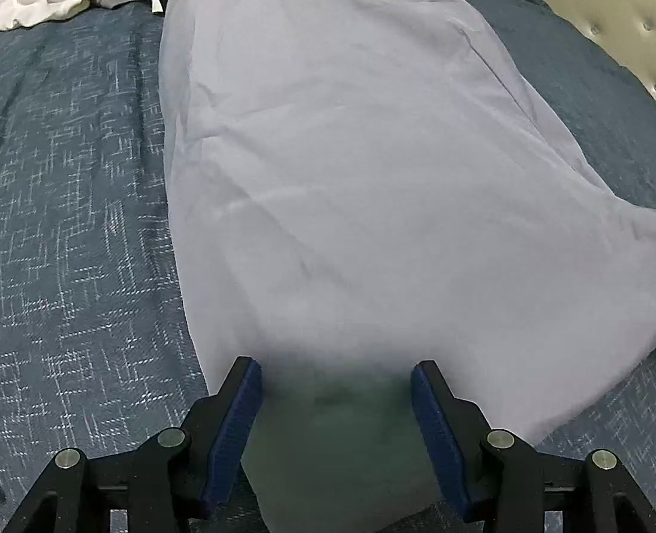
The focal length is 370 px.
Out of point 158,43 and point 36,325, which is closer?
point 36,325

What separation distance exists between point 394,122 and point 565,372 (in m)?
0.14

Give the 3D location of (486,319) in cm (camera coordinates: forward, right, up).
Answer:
(13.9, 6.4, -2.1)

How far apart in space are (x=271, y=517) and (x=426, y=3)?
29.6 cm

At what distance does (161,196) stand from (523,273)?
0.18m

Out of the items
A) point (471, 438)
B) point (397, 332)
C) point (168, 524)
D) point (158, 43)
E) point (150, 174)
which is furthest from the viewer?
point (158, 43)

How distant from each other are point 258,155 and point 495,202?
4.30 inches

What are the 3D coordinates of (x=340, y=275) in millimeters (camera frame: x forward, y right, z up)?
(134, 4, -3)

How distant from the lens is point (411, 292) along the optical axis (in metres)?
0.14

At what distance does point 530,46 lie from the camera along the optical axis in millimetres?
448

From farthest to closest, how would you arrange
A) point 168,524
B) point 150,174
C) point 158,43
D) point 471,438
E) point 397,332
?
point 158,43 → point 150,174 → point 397,332 → point 471,438 → point 168,524

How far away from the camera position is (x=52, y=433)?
0.11 meters

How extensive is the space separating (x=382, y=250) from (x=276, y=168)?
2.17 inches

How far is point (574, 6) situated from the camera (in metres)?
0.55

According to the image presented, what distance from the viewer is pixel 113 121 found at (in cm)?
19.4

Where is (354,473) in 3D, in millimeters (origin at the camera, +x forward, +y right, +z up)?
(115, 9, -73)

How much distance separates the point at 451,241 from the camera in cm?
14.8

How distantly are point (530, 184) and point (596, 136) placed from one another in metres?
0.29

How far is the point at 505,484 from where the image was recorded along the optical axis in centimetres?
5.8

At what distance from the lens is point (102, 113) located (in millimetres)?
197

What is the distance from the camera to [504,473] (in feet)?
0.20

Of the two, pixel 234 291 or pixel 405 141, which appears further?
pixel 405 141
